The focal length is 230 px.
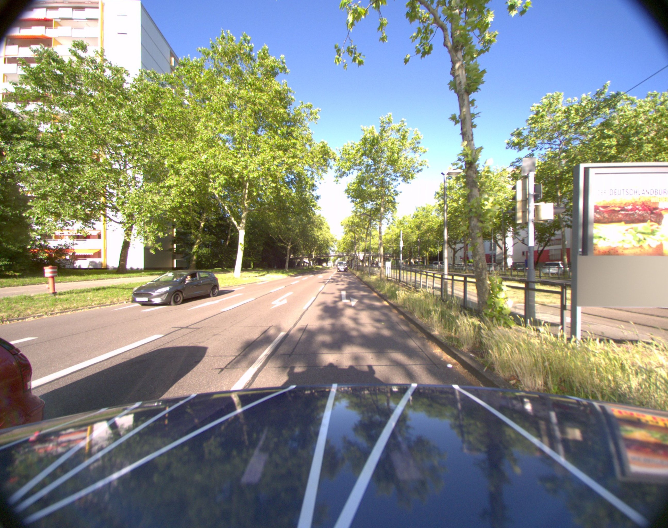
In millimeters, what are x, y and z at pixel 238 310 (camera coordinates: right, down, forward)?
(-3795, 1713, 9171)

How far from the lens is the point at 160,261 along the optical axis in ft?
127

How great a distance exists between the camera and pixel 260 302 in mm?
11035

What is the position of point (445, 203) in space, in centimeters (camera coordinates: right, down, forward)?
(364, -209, 777)

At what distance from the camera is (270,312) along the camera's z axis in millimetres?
8557

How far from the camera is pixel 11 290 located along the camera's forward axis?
1173cm

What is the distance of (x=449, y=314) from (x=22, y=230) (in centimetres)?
2363

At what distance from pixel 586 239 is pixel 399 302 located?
494 centimetres

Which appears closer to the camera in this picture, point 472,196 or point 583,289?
point 583,289

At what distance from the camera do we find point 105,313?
907cm

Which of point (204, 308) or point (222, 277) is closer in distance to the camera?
point (204, 308)

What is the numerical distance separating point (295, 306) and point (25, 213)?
1832 cm

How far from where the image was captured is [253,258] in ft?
151

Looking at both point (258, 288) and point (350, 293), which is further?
point (258, 288)

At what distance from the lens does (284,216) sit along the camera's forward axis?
86.8ft

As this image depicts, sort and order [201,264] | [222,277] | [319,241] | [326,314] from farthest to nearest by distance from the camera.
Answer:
[319,241], [201,264], [222,277], [326,314]

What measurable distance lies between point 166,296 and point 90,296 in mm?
4585

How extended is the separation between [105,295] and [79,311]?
2490mm

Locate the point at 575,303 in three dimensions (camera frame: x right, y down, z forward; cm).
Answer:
(329, 51, 321)

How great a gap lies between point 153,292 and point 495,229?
1152 centimetres

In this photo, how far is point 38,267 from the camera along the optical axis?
632 inches

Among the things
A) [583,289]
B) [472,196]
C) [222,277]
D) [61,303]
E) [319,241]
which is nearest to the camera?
[583,289]

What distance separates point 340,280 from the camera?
2328cm
